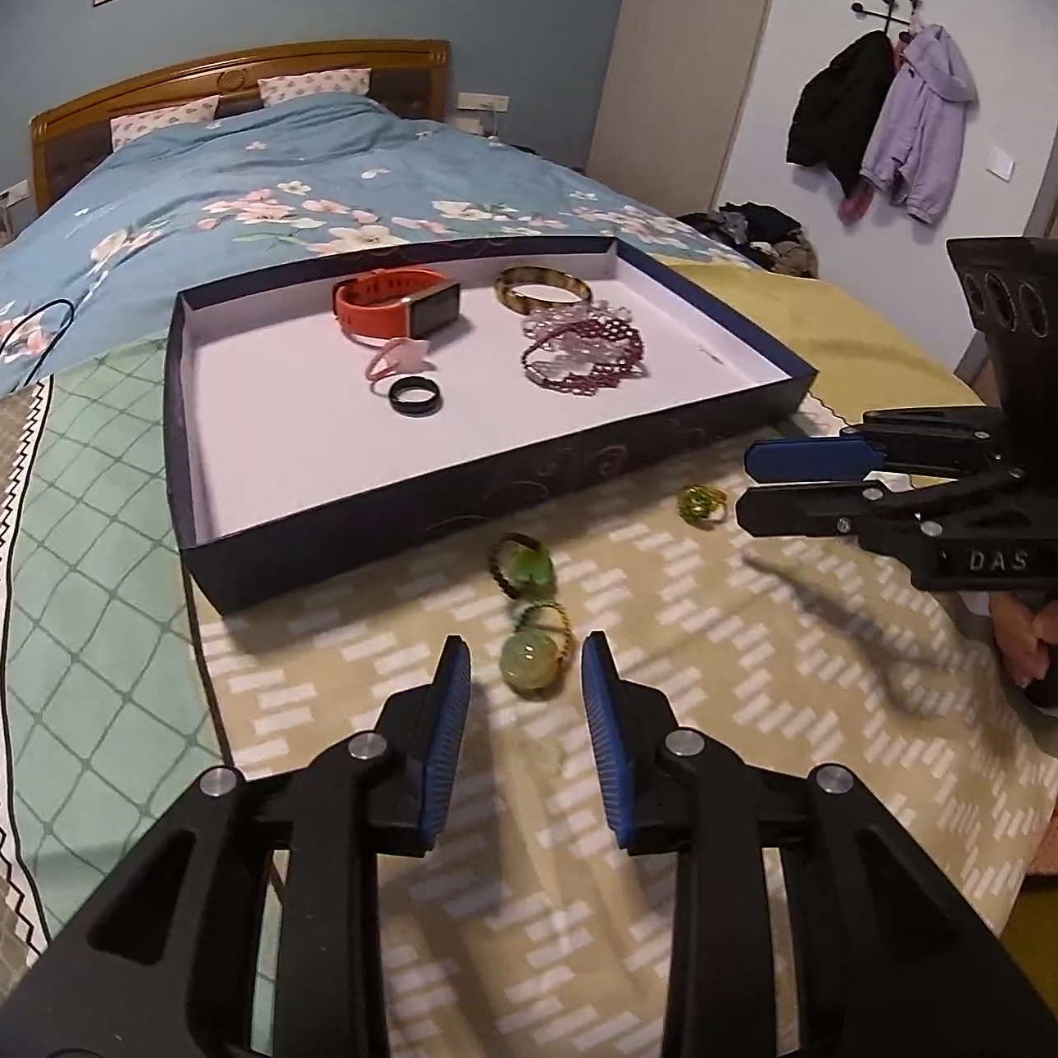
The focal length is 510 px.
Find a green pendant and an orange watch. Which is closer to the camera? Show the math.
Green pendant: pixel (529, 656), depth: about 13.4 cm
Orange watch: pixel (429, 297), depth: about 22.2 cm
Compare the depths: 13.4 < 22.2
Closer: green pendant
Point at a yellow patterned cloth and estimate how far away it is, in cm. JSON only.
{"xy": [525, 937], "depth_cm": 8.8}
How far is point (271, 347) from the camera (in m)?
0.220
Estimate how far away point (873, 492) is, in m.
0.134
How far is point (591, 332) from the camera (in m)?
0.244
